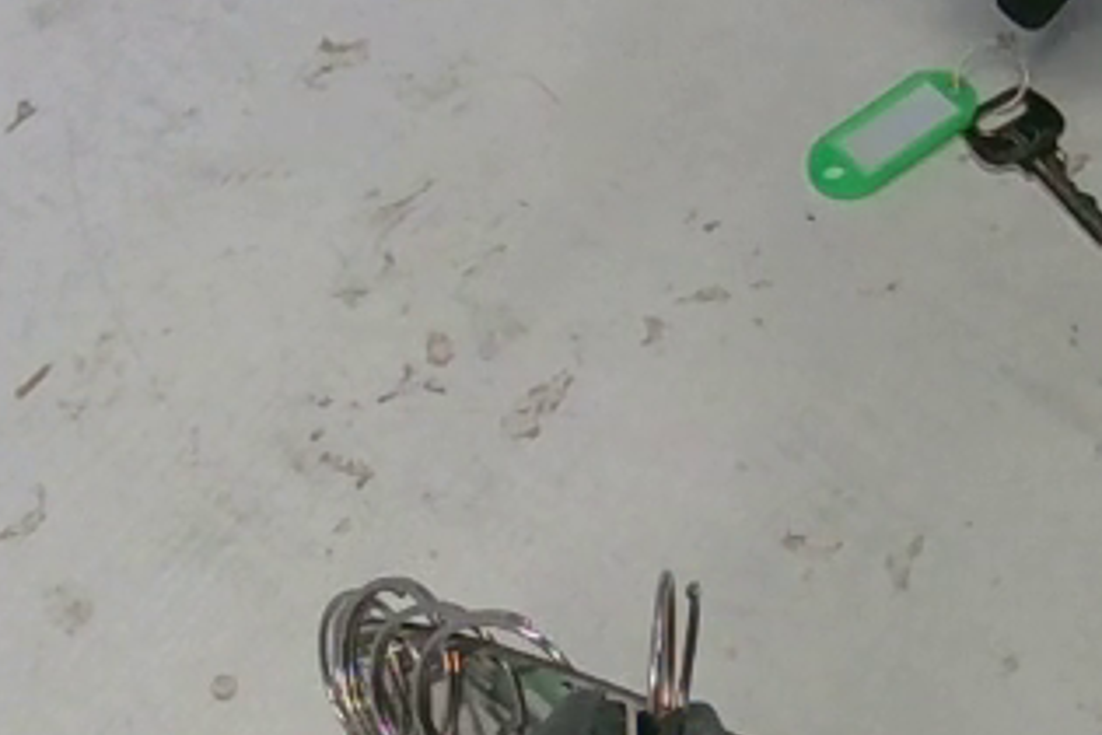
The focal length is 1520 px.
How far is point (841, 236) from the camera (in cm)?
38.2
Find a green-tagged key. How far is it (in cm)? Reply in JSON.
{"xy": [897, 131], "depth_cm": 39.2}
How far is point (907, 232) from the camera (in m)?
0.380
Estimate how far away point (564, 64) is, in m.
0.416
